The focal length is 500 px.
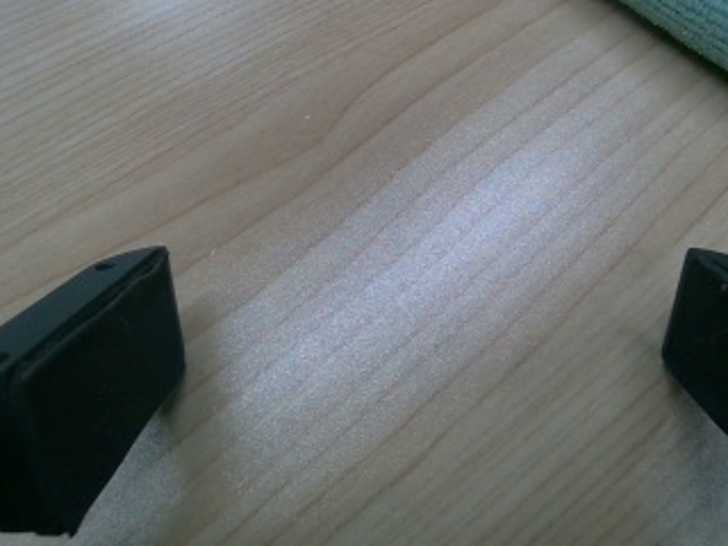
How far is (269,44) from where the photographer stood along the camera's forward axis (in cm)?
12.9

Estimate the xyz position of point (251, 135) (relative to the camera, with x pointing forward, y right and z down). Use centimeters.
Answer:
(11.8, -2.6, -3.2)

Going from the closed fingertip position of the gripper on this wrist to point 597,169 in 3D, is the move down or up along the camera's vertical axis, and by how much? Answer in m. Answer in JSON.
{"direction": "up", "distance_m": 0.026}

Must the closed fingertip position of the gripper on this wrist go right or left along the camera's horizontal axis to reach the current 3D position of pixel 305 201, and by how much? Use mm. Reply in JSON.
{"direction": "left", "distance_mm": 29}

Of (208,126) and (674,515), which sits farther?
(208,126)

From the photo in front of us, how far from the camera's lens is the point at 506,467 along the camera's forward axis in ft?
0.29

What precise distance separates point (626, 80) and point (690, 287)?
0.07 metres

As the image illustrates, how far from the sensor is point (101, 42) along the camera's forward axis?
0.431 ft

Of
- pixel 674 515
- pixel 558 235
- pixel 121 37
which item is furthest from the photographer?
pixel 121 37

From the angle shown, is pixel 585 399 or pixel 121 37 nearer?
pixel 585 399

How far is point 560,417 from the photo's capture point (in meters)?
0.09

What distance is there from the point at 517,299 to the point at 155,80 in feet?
0.34

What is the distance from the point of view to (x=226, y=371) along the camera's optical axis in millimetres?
97

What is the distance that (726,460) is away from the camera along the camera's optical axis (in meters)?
0.09

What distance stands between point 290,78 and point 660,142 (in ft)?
0.30

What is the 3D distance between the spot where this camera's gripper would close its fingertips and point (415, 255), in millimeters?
10

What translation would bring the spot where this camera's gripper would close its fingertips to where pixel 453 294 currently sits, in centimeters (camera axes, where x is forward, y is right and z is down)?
(-1.0, 0.2, 0.2)

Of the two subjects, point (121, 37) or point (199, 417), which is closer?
point (199, 417)

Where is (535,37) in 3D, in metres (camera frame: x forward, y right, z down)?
(0.127, 0.045, -0.062)

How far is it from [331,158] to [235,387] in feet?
0.18

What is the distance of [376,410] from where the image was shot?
9.2 cm

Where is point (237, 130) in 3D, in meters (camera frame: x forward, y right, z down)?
(0.119, -0.030, -0.034)

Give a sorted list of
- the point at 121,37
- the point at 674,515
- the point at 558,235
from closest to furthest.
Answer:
the point at 674,515
the point at 558,235
the point at 121,37

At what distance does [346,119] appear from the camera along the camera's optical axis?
0.12m

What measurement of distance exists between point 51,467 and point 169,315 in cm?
2.8

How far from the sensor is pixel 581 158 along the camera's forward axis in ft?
0.37

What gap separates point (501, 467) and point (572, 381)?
0.85 inches
